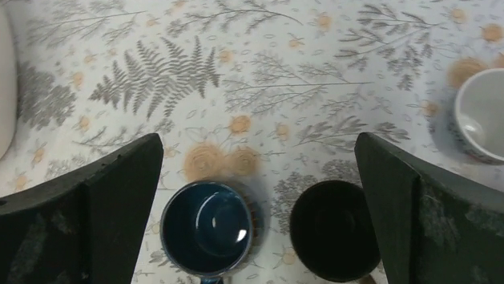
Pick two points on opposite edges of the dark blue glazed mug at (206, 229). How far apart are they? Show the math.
Physical span ≈ 8.7 cm
Edges: (178, 266), (236, 192)
Span in the image = √((236 - 178)² + (266 - 192)²) = 94 px
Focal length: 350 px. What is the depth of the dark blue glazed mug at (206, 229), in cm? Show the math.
Distance = focal length × physical span / span in the image = 350 × 8.7 / 94 = 32.4 cm
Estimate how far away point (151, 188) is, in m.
0.14
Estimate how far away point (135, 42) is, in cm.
41.6
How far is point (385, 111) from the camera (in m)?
0.34
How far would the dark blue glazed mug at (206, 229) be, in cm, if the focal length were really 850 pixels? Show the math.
Distance = focal length × physical span / span in the image = 850 × 8.7 / 94 = 78.7 cm
